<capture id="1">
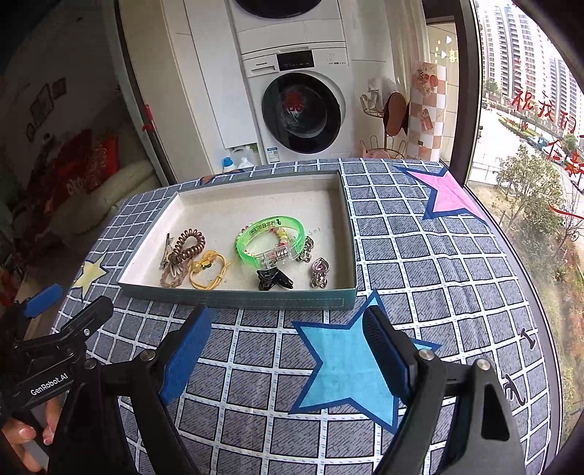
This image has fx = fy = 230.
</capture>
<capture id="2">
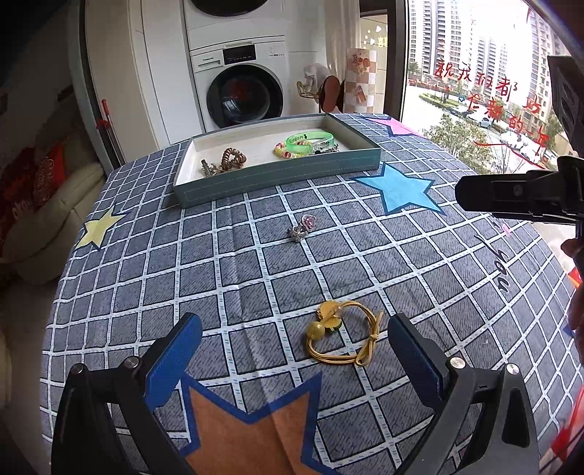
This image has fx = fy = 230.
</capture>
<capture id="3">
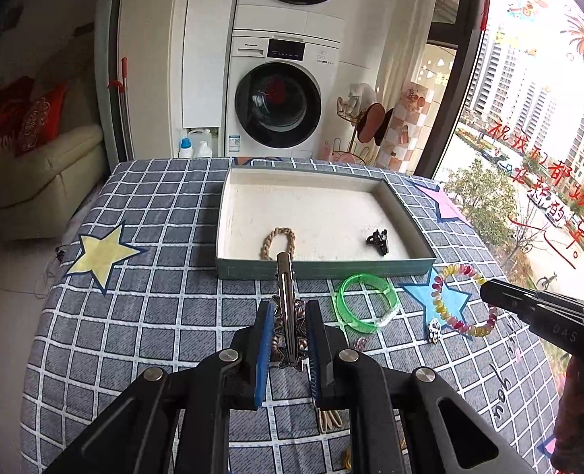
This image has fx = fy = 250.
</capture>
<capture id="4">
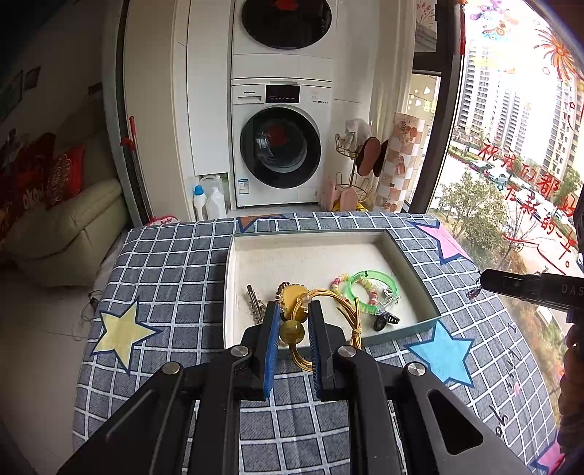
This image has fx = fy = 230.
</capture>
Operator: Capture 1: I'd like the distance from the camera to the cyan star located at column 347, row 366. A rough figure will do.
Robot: 17 centimetres
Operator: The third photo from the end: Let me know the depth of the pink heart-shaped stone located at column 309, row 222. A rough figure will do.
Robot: 23 centimetres
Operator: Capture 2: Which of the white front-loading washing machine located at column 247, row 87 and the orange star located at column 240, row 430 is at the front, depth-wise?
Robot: The orange star
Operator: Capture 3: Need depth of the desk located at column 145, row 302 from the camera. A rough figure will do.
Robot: 23 centimetres
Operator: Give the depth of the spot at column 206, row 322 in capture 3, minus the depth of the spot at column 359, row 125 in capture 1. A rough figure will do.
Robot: -94 centimetres
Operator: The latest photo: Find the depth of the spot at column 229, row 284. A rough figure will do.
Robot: 31 centimetres
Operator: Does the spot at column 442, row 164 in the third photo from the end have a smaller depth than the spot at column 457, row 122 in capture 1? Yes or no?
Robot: Yes
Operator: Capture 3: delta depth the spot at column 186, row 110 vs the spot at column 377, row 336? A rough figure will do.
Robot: 98 centimetres
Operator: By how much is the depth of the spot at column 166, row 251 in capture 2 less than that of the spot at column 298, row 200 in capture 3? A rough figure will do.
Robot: 18 centimetres
